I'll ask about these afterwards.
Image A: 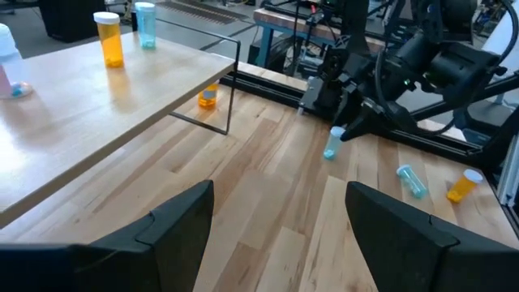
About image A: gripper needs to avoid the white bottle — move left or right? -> right
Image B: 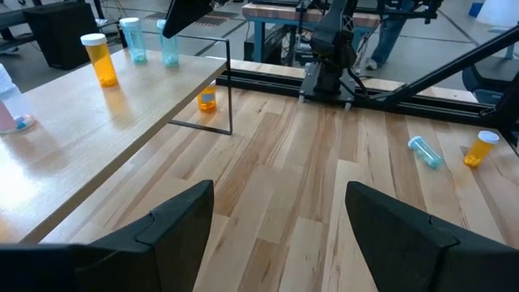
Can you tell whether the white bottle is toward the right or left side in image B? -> left
